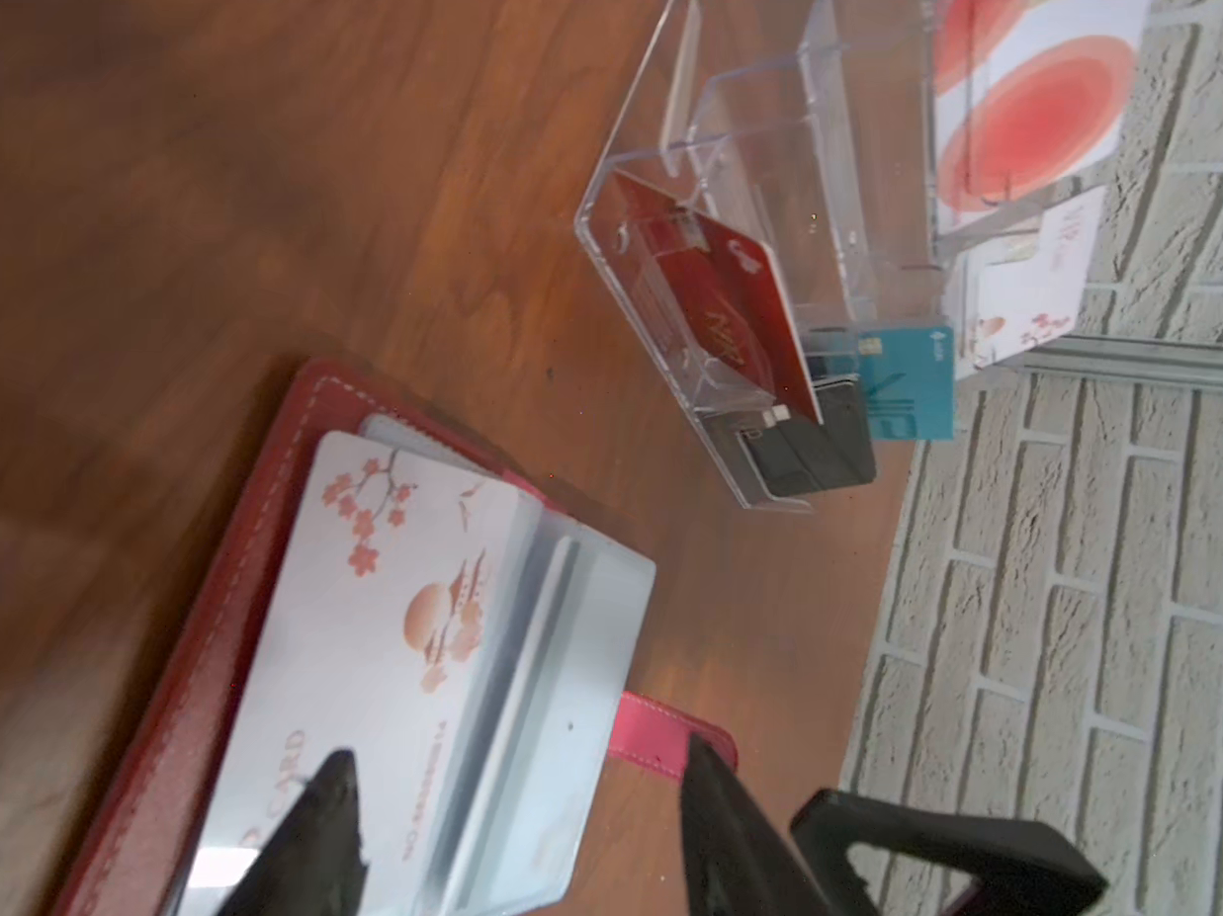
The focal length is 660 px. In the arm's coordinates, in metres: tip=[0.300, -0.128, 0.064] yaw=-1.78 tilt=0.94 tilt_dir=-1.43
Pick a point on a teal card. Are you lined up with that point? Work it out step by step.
Teal card: pixel (912, 387)
Going straight down, the gripper lands at: (325, 670)
Gap right in the image ≈ 0.232 m
Gap up in the image ≈ 0.024 m
Image right, in the arm's axes = (cos(yaw), sin(yaw)) = (cos(-1.78), sin(-1.78)) = (-0.208, -0.978)
Image up, in the arm's axes = (-sin(yaw), cos(yaw)) = (0.978, -0.208)
Move = gap right × image right + gap up × image up = 0.232 × (-0.208, -0.978) + 0.024 × (0.978, -0.208) = (-0.025, -0.232) m
New position = tip + move = (0.300, -0.128) + (-0.025, -0.232) = (0.275, -0.360) m
Length of the move = √((-0.025)² + (-0.232)²) = 0.233 m
Lined up (within 0.02 m)? 0.233 ≥ 0.02, so no
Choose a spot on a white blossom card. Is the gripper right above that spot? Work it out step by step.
White blossom card: pixel (374, 604)
Going straight down, the gripper lands at: (325, 670)
Gap right in the image ≈ 0.011 m
Gap up in the image ≈ 0.007 m
Image right, in the arm's axes = (cos(yaw), sin(yaw)) = (cos(-1.78), sin(-1.78)) = (-0.208, -0.978)
Image up, in the arm's axes = (-sin(yaw), cos(yaw)) = (0.978, -0.208)
Move = gap right × image right + gap up × image up = 0.011 × (-0.208, -0.978) + 0.007 × (0.978, -0.208) = (0.005, -0.012) m
New position = tip + move = (0.300, -0.128) + (0.005, -0.012) = (0.305, -0.140) m
Length of the move = √(0.005² + (-0.012)²) = 0.013 m
Lined up (within 0.02 m)? 0.013 < 0.02, so yes
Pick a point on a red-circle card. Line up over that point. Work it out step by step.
Red-circle card: pixel (1029, 89)
Going straight down, the gripper lands at: (325, 670)
Gap right in the image ≈ 0.182 m
Gap up in the image ≈ 0.114 m
Image right, in the arm's axes = (cos(yaw), sin(yaw)) = (cos(-1.78), sin(-1.78)) = (-0.208, -0.978)
Image up, in the arm's axes = (-sin(yaw), cos(yaw)) = (0.978, -0.208)
Move = gap right × image right + gap up × image up = 0.182 × (-0.208, -0.978) + 0.114 × (0.978, -0.208) = (0.074, -0.202) m
New position = tip + move = (0.300, -0.128) + (0.074, -0.202) = (0.374, -0.330) m
Length of the move = √(0.074² + (-0.202)²) = 0.215 m
Lined up before the move (within 0.02 m)? 0.215 ≥ 0.02, so no
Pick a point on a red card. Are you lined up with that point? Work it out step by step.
Red card: pixel (713, 306)
Going straight down, the gripper lands at: (325, 670)
Gap right in the image ≈ 0.122 m
Gap up in the image ≈ 0.057 m
Image right, in the arm's axes = (cos(yaw), sin(yaw)) = (cos(-1.78), sin(-1.78)) = (-0.208, -0.978)
Image up, in the arm's axes = (-sin(yaw), cos(yaw)) = (0.978, -0.208)
Move = gap right × image right + gap up × image up = 0.122 × (-0.208, -0.978) + 0.057 × (0.978, -0.208) = (0.030, -0.131) m
New position = tip + move = (0.300, -0.128) + (0.030, -0.131) = (0.330, -0.259) m
Length of the move = √(0.030² + (-0.131)²) = 0.134 m
Lined up (within 0.02 m)? 0.134 ≥ 0.02, so no
